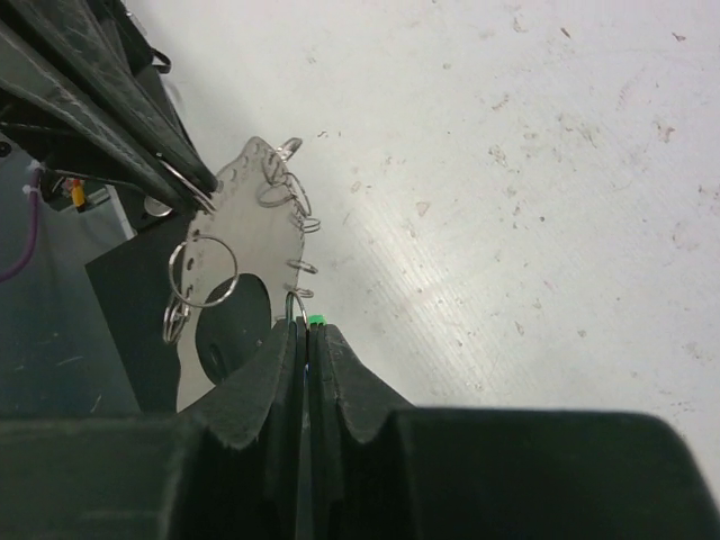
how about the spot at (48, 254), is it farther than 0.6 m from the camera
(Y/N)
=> N.
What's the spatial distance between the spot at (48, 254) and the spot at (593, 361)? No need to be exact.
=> 0.46 m.
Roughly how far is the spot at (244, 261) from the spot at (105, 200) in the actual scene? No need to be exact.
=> 0.34 m.
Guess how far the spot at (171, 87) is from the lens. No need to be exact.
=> 0.47 m.
